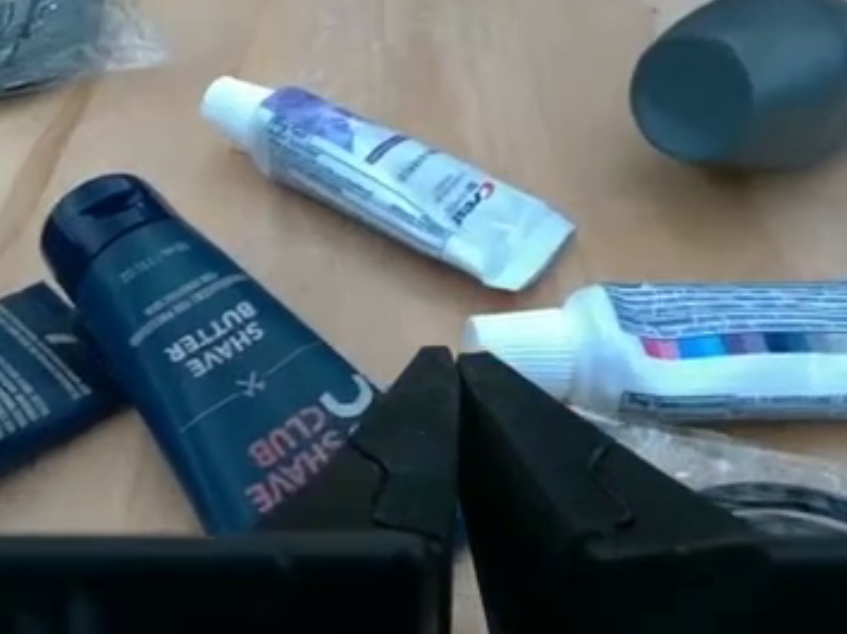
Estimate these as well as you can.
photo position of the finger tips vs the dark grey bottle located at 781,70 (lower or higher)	lower
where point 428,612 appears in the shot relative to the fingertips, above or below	below
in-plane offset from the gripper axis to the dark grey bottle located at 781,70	right by 82 millimetres, up by 32 millimetres
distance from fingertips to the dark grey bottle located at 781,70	121 millimetres
